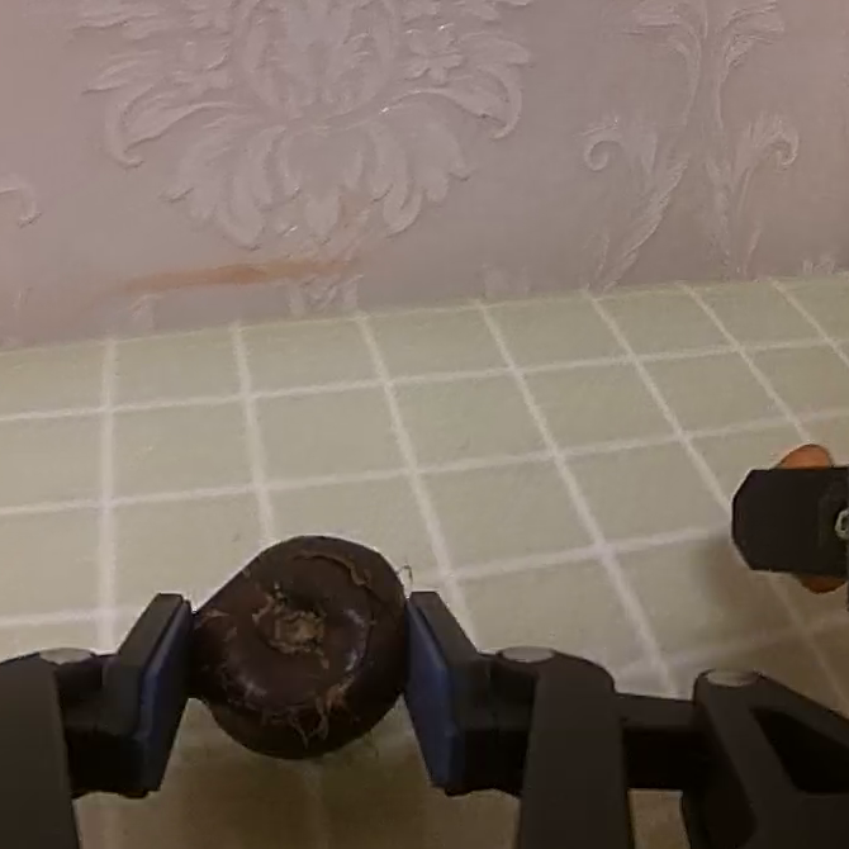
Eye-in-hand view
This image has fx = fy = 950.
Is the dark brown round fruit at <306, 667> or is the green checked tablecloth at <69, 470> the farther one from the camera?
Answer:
green checked tablecloth
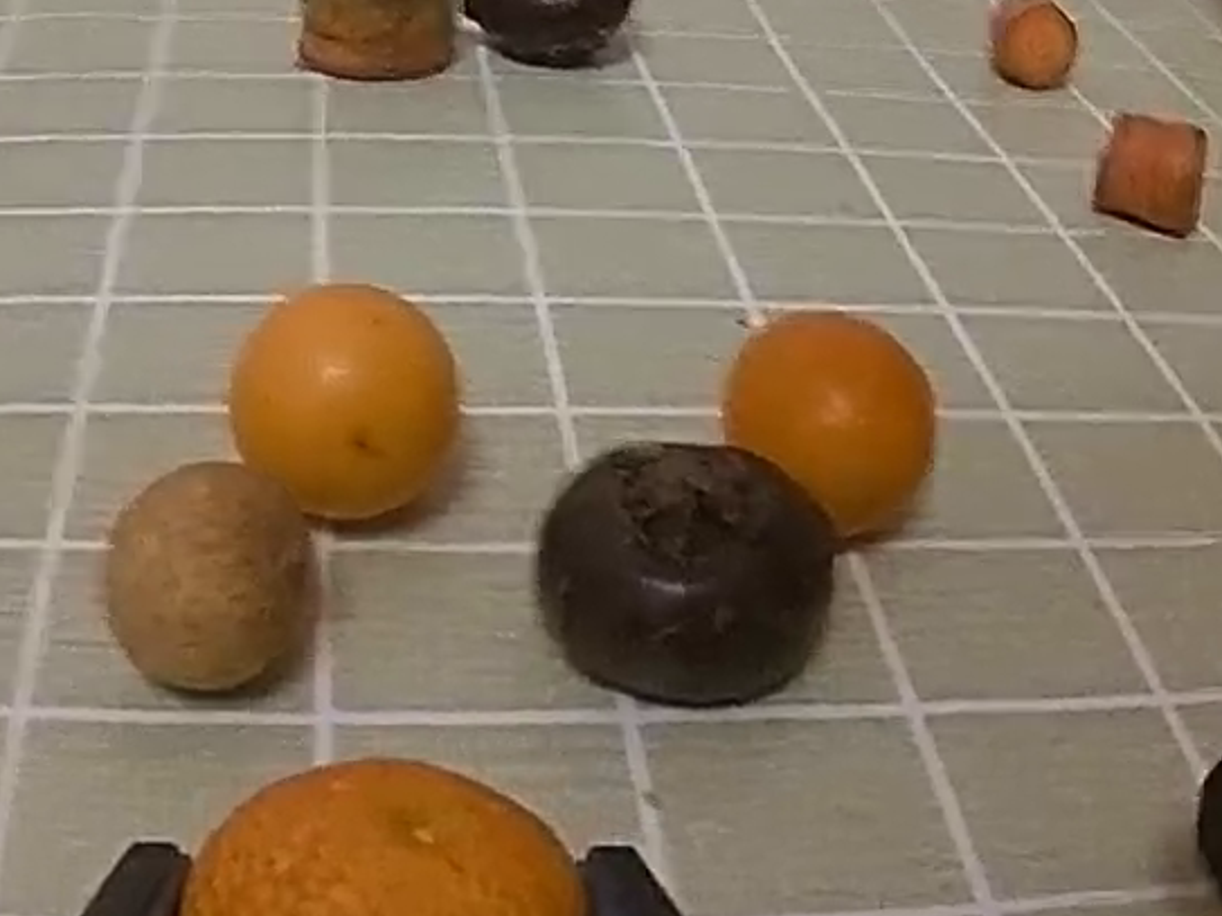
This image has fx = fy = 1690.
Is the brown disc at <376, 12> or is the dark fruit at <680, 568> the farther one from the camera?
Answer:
brown disc
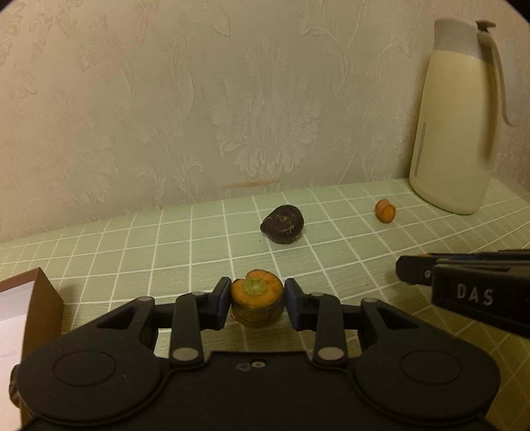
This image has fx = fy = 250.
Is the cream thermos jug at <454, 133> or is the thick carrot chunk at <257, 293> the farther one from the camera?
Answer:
cream thermos jug
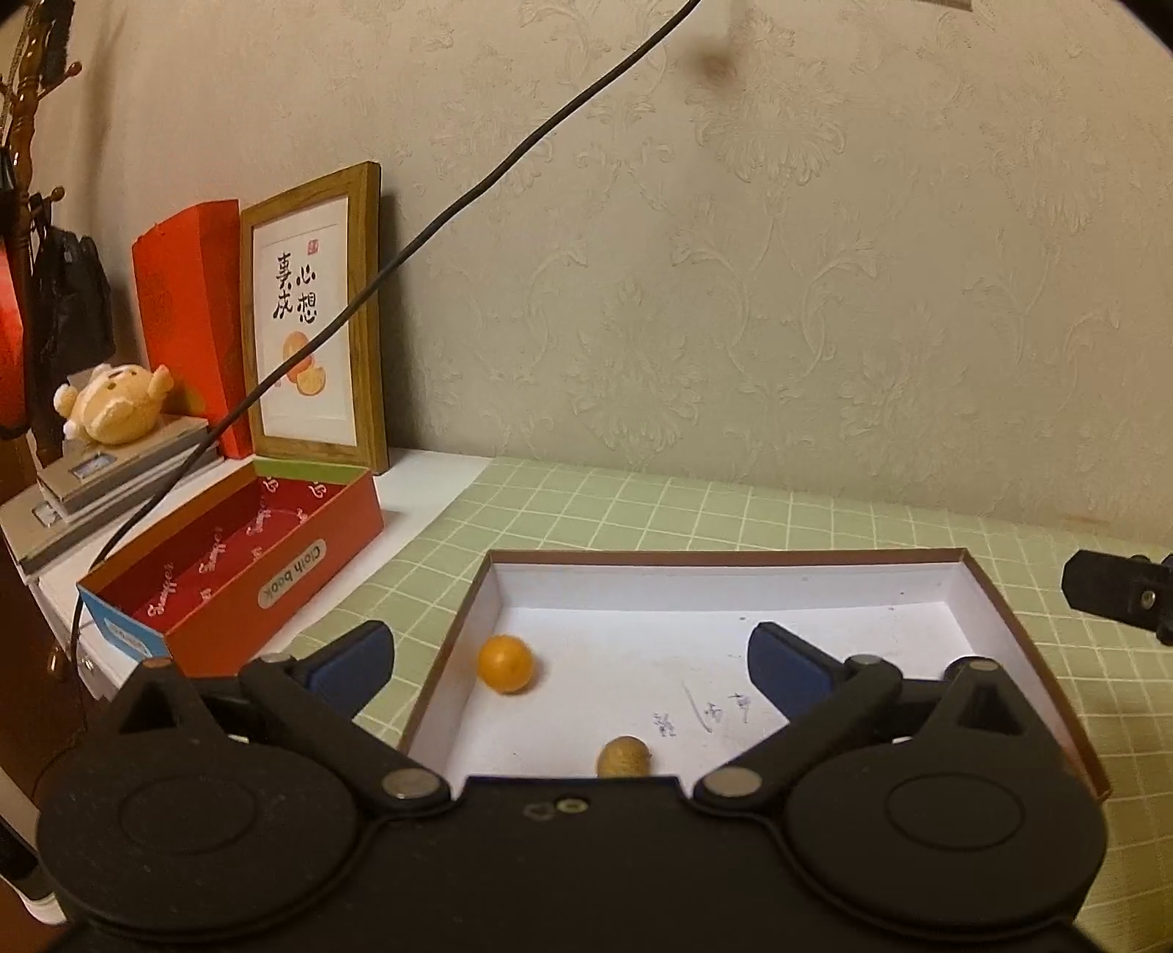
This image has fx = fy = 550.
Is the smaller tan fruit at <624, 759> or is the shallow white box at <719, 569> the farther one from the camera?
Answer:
shallow white box
